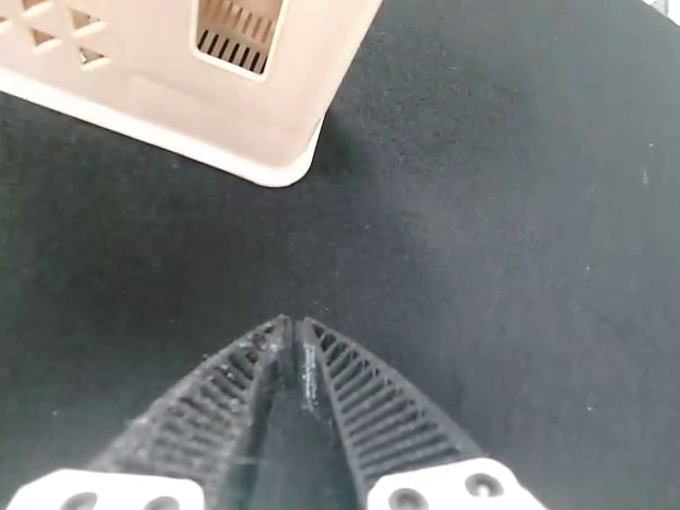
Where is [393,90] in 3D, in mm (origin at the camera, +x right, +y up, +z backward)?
(25, 78, -236)

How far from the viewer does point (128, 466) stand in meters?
0.08

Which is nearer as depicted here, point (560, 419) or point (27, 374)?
point (27, 374)

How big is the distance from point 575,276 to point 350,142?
0.12m

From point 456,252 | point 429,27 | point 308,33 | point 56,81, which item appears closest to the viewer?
point 308,33

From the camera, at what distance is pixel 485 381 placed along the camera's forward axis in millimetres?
196

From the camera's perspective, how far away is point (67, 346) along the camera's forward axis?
15.6 cm

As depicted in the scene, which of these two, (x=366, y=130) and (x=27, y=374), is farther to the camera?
(x=366, y=130)

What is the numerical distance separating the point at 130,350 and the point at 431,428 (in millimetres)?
109

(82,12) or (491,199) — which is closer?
(82,12)

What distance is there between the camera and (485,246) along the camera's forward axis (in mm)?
219

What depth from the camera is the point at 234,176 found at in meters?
0.20

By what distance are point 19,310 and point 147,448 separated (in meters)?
0.10

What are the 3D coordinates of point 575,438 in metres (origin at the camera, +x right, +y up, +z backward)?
(0.093, -0.072, -0.199)

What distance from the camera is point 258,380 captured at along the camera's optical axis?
106 millimetres

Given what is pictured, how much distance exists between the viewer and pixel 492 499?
7.5 cm

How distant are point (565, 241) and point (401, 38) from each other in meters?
0.13

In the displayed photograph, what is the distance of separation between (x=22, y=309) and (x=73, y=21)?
8.9 centimetres

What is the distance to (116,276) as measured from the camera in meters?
0.17

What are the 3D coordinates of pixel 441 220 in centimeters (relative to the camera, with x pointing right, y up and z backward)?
(4.4, 1.5, -21.7)

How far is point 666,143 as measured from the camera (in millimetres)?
284

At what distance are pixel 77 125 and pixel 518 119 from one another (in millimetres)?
202

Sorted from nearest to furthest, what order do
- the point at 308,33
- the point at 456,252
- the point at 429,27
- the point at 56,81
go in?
the point at 308,33 < the point at 56,81 < the point at 456,252 < the point at 429,27
